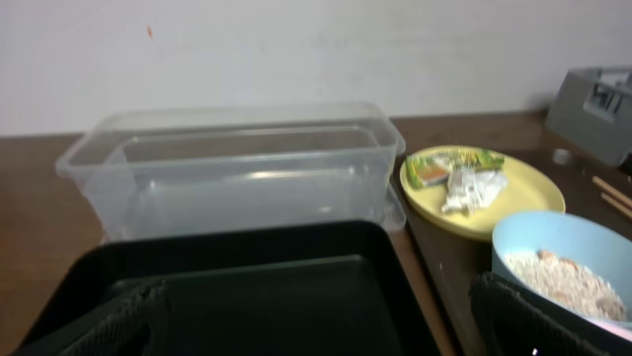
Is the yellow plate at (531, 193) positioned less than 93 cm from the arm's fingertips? Yes
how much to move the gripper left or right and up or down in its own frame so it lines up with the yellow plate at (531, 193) 26.7 cm right, 12.0 cm down
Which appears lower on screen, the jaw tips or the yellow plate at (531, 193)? The jaw tips
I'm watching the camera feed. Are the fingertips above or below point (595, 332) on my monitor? Above
